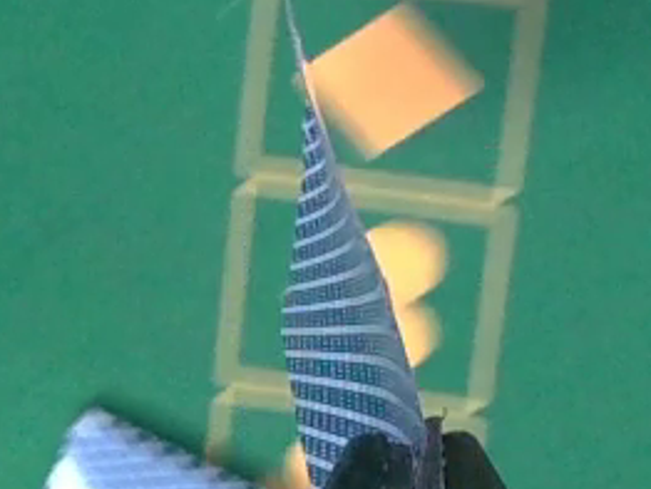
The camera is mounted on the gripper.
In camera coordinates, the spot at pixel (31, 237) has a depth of 0.21 meters.
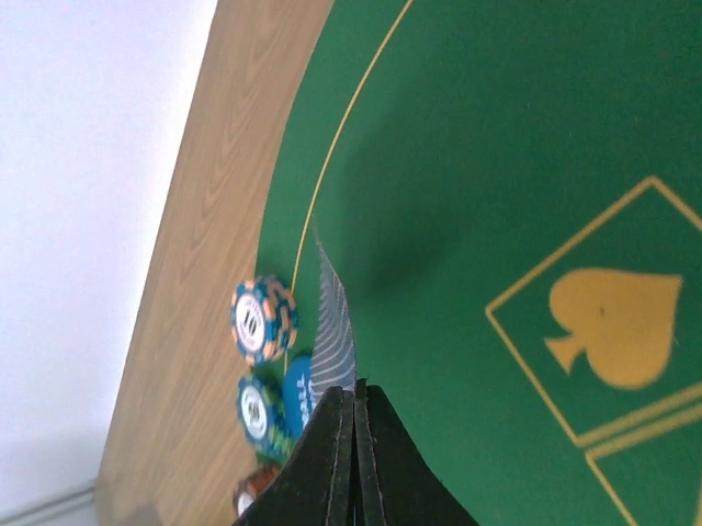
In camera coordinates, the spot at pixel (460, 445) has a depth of 0.14 meters.
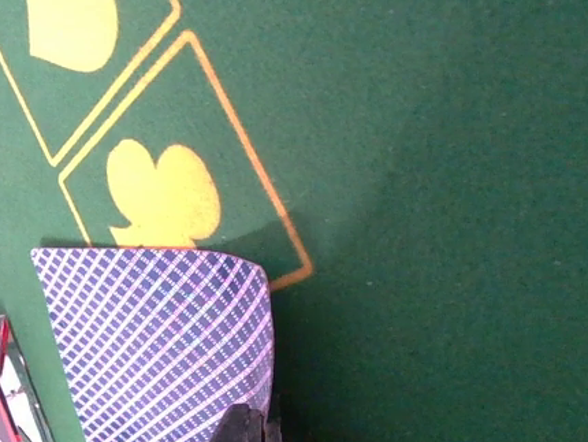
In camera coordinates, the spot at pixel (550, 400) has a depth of 0.07 meters.
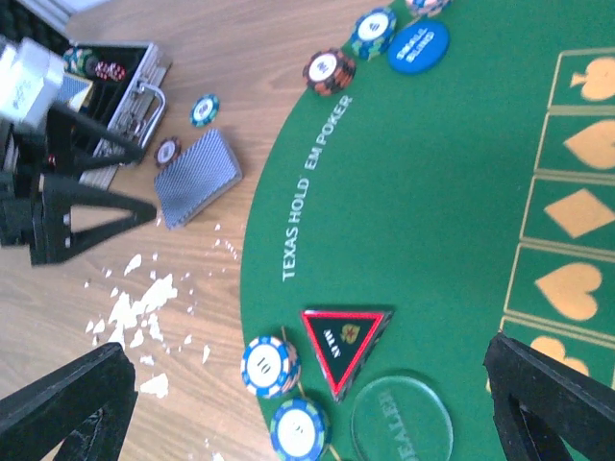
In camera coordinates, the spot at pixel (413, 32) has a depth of 0.31 meters.
